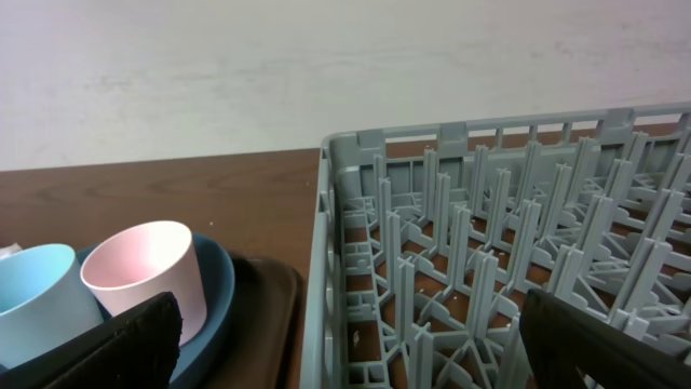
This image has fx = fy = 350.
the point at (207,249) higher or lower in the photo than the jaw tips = higher
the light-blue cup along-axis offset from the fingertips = 10cm
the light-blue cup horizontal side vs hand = left
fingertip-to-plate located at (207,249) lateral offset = left 12cm
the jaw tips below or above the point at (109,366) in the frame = above
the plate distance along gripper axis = 20cm
